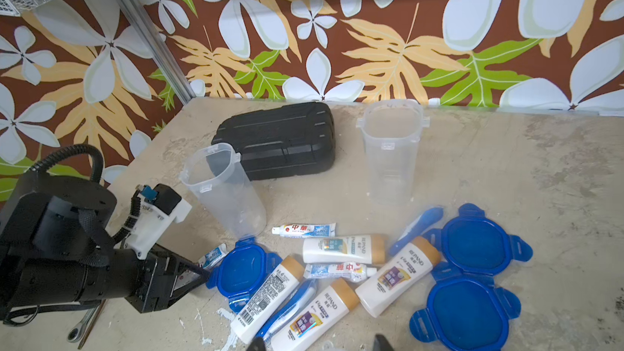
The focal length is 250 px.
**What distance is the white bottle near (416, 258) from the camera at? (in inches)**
Close to 13 inches.

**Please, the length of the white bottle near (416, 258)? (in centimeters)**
close to 12 centimeters

